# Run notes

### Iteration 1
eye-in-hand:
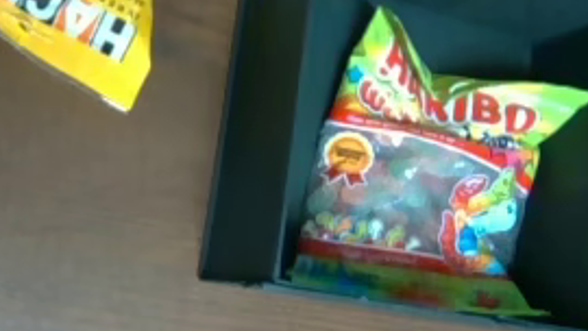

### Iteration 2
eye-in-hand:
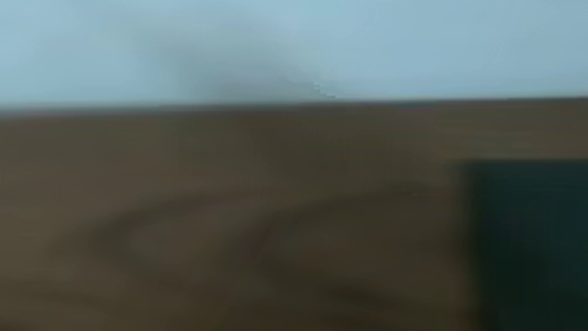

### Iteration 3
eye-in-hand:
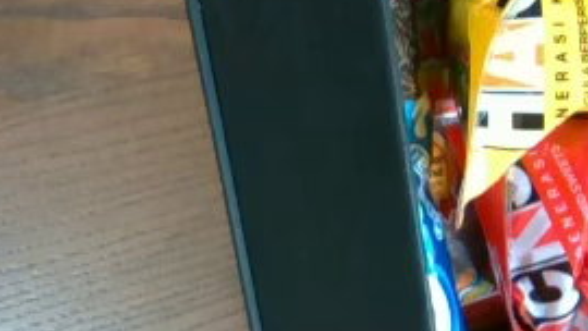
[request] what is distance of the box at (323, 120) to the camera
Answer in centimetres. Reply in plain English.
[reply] Depth: 18.1 centimetres.
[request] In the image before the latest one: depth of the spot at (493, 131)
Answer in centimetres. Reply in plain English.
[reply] It's roughly 43.7 centimetres from the lens.
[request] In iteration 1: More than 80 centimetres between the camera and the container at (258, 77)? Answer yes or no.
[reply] No
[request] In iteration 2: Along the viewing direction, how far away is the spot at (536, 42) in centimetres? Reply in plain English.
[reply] Estimated at 43.2 centimetres.
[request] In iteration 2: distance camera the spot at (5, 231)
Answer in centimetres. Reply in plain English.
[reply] Its depth is about 39.5 centimetres.
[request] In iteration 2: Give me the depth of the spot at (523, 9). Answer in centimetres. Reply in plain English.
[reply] About 41.7 centimetres.
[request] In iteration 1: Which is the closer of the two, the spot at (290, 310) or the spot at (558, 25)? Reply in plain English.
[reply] The spot at (290, 310) is nearer.
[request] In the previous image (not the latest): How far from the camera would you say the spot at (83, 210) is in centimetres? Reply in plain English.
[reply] It's 40.4 centimetres away.
